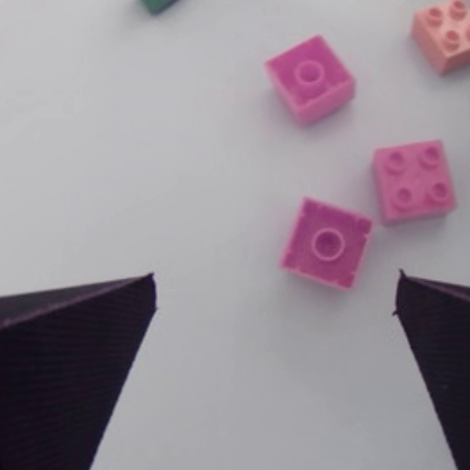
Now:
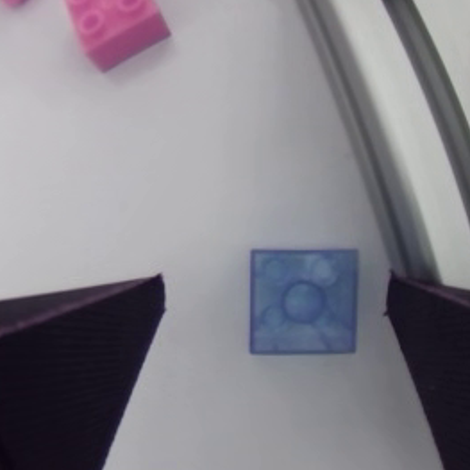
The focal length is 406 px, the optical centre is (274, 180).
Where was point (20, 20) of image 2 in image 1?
[307, 142]
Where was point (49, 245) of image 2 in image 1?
[318, 361]
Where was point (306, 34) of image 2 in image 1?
out of view
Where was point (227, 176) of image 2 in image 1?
out of view
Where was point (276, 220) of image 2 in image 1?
out of view
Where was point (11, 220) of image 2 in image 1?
[283, 332]
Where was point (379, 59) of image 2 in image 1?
out of view
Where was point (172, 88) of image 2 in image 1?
[450, 257]
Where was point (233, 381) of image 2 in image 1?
out of view
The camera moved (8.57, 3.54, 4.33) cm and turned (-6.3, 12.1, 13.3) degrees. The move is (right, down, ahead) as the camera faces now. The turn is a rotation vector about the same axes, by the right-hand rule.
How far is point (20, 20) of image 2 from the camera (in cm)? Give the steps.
Same point in image 1: (307, 142)
Lens distortion: too large to triangulate
Depth by eye ≈ 15.1 cm
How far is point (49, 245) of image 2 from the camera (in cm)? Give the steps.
Same point in image 1: (318, 361)
Lens distortion: too large to triangulate
Depth by eye ≈ 13.7 cm
